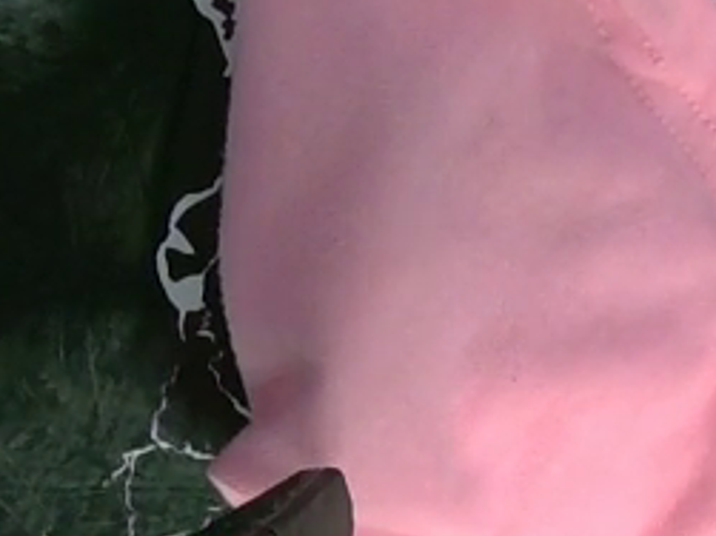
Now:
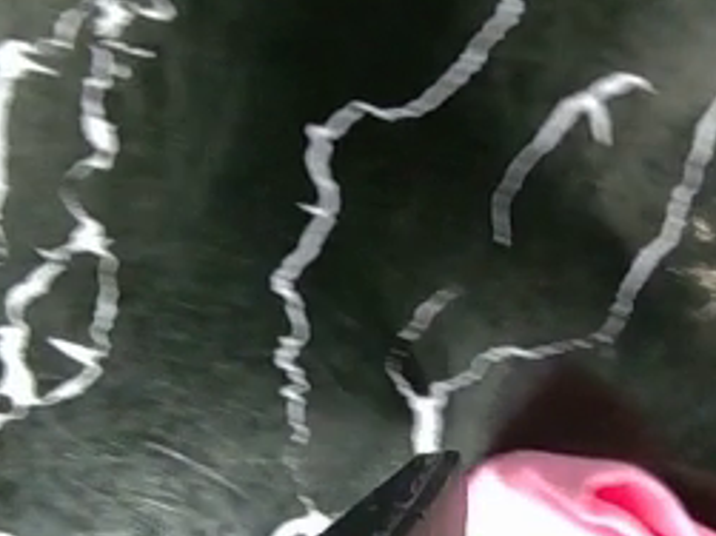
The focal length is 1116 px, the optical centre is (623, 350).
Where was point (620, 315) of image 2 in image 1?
out of view
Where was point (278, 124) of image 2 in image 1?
out of view
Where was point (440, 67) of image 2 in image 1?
out of view
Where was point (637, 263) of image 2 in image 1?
out of view
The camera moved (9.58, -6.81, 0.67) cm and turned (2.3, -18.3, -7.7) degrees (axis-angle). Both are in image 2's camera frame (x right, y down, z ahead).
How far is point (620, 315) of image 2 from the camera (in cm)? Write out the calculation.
Same point in image 1: out of view, so can't triangulate
Estimated depth ≈ 15.6 cm
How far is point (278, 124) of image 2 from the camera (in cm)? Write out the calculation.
Same point in image 1: out of view, so can't triangulate
Estimated depth ≈ 12.9 cm
